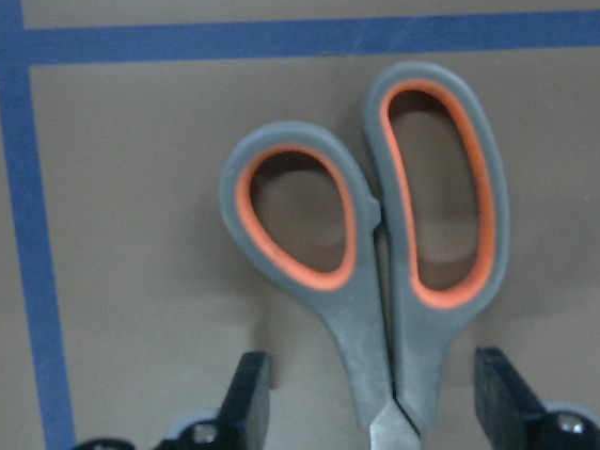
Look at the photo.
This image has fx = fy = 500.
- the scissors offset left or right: Right 7 mm.
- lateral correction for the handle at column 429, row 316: Right 15 mm.
